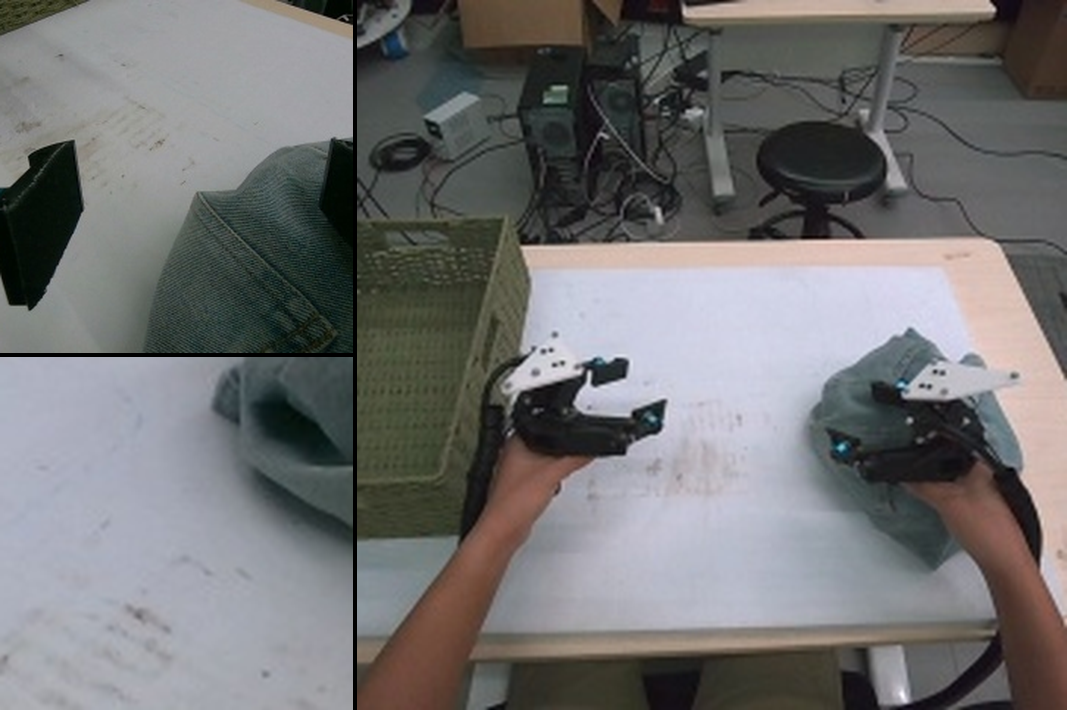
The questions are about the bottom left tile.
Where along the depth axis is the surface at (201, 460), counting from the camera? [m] Depth: 0.334 m.
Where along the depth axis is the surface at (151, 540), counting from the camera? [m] Depth: 0.287 m.
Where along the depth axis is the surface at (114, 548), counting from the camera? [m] Depth: 0.280 m.
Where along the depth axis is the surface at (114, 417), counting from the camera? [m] Depth: 0.348 m.
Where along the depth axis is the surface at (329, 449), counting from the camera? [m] Depth: 0.310 m.
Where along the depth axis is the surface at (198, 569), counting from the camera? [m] Depth: 0.280 m.
